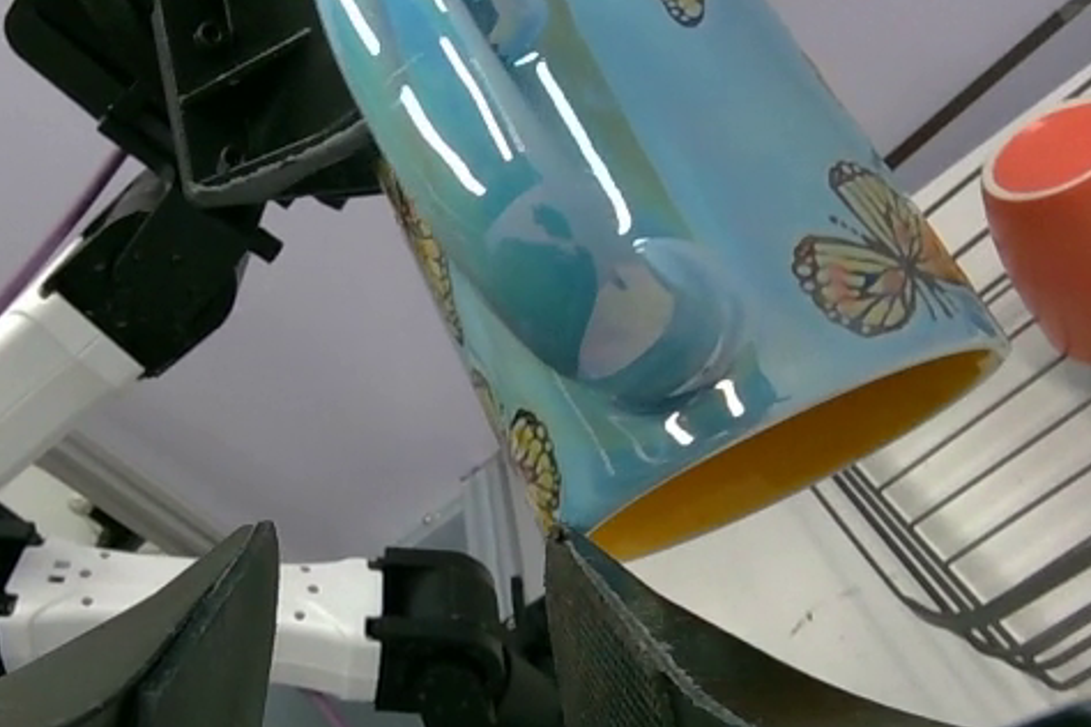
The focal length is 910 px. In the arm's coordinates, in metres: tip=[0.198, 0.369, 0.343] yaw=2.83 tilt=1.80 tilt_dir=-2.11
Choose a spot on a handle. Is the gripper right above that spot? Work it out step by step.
Handle: at (433, 21)
Where the gripper would land: below the image
Error right in the image ≈ 0.056 m
Error up in the image ≈ 0.003 m
Image right, in the arm's axes = (cos(yaw), sin(yaw)) = (cos(2.83), sin(2.83)) = (-0.952, 0.307)
Image up, in the arm's axes = (-sin(yaw), cos(yaw)) = (-0.307, -0.952)
Move = error right × image right + error up × image up = 0.056 × (-0.952, 0.307) + 0.003 × (-0.307, -0.952) = (-0.054, 0.014) m
New position = tip + move = (0.198, 0.369) + (-0.054, 0.014) = (0.144, 0.383) m
Distance to move = √((-0.054)² + 0.014²) = 0.056 m
Lined up (within 0.02 m)? 0.056 ≥ 0.02, so no
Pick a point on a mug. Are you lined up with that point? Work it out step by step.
Mug: at (1057, 182)
Where the gripper would land: below the image
Error right in the image ≈ 0.181 m
Error up in the image ≈ 0.244 m
Image right, in the arm's axes = (cos(yaw), sin(yaw)) = (cos(2.83), sin(2.83)) = (-0.952, 0.307)
Image up, in the arm's axes = (-sin(yaw), cos(yaw)) = (-0.307, -0.952)
Move = error right × image right + error up × image up = 0.181 × (-0.952, 0.307) + 0.244 × (-0.307, -0.952) = (-0.247, -0.177) m
New position = tip + move = (0.198, 0.369) + (-0.247, -0.177) = (-0.049, 0.192) m
Distance to move = √((-0.247)² + (-0.177)²) = 0.304 m
Lined up (within 0.02 m)? 0.304 ≥ 0.02, so no
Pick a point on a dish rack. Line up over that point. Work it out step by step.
Dish rack: at (990, 518)
Where the gripper would land: below the image
Error right in the image ≈ 0.083 m
Error up in the image ≈ 0.226 m
Image right, in the arm's axes = (cos(yaw), sin(yaw)) = (cos(2.83), sin(2.83)) = (-0.952, 0.307)
Image up, in the arm's axes = (-sin(yaw), cos(yaw)) = (-0.307, -0.952)
Move = error right × image right + error up × image up = 0.083 × (-0.952, 0.307) + 0.226 × (-0.307, -0.952) = (-0.148, -0.190) m
New position = tip + move = (0.198, 0.369) + (-0.148, -0.190) = (0.050, 0.179) m
Distance to move = √((-0.148)² + (-0.190)²) = 0.241 m
Already lined up (within 0.02 m)? 0.241 ≥ 0.02, so no
